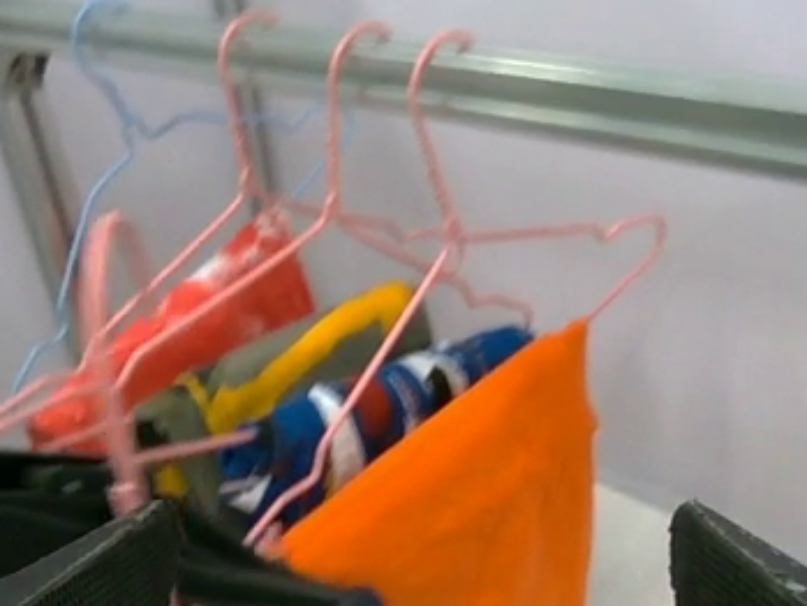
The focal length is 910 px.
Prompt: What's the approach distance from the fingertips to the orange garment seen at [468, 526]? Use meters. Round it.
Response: Estimated 0.21 m.

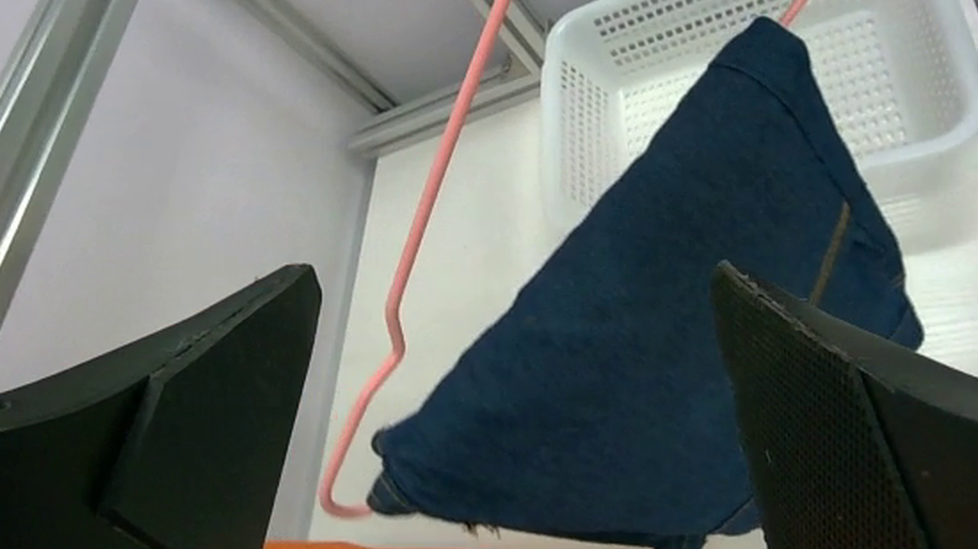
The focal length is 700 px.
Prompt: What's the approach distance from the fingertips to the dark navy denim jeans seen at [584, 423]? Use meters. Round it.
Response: Estimated 0.02 m.

